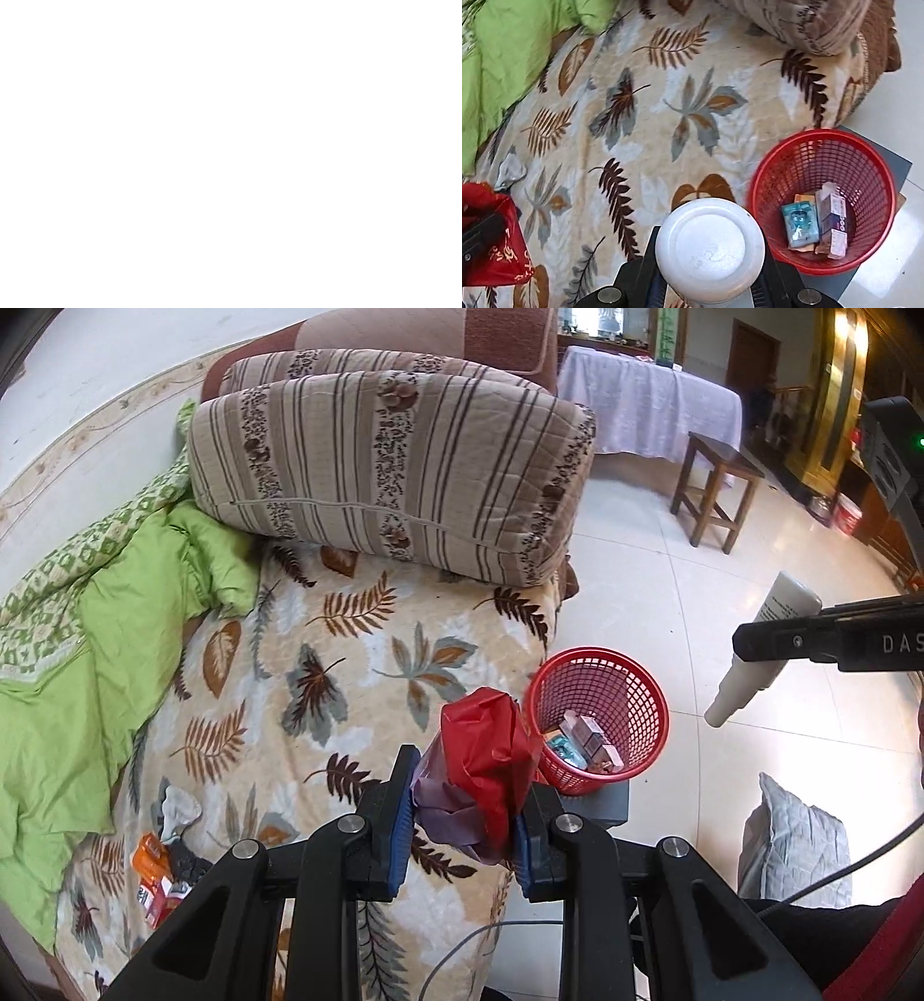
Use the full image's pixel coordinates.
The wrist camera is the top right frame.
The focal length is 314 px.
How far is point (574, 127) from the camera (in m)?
0.62
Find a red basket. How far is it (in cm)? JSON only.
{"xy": [822, 153], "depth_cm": 48.2}
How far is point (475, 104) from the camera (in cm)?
67.3
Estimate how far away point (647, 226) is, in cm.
47.1
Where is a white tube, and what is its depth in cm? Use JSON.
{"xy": [711, 253], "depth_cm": 8.0}
